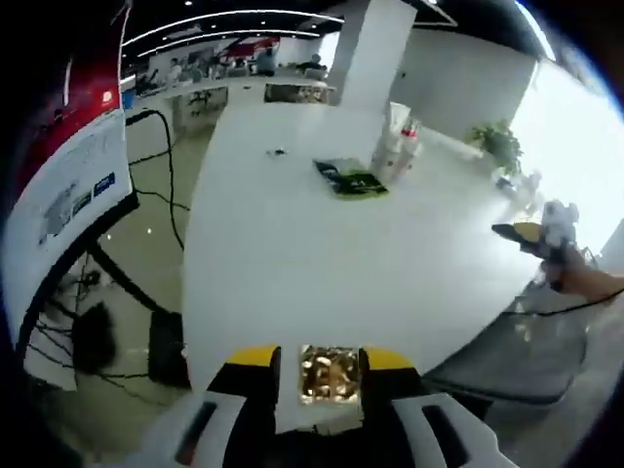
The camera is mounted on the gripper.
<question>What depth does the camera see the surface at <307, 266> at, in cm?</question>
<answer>The surface at <307, 266> sits about 28.3 centimeters away.</answer>
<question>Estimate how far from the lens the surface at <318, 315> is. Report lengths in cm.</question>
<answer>About 23.9 centimeters from the camera.</answer>
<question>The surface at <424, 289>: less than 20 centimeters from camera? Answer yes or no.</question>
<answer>No</answer>
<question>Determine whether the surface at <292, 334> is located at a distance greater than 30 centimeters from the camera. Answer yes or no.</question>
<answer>No</answer>
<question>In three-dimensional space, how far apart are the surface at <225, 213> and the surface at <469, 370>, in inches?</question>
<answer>I get 18.2 inches.</answer>
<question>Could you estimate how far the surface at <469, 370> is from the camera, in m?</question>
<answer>Looks like 0.210 meters.</answer>
